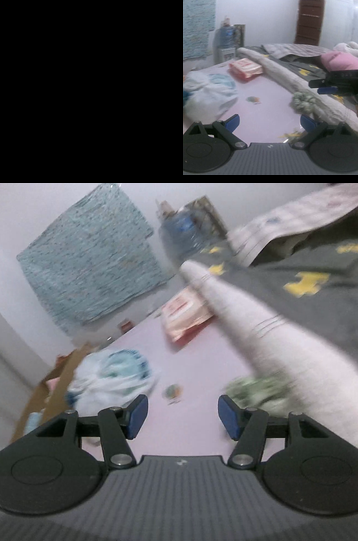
I'm wondering how far the pink cushion at x=341, y=61 is from the pale pink sheet at x=268, y=110. (in meters)

About 0.461m, straight-line.

Report the depth value at the red-and-white plastic-wrapped pack at x=245, y=68. (in meters)

It's roughly 0.478m from the lens.

The pink cushion at x=341, y=61 or the pale pink sheet at x=268, y=110: which one is farther away from the camera?

Looks like the pink cushion.

How far is the long rolled grey-white blanket at x=275, y=69 from me, looking through this camera (meters)?

0.473m or so.

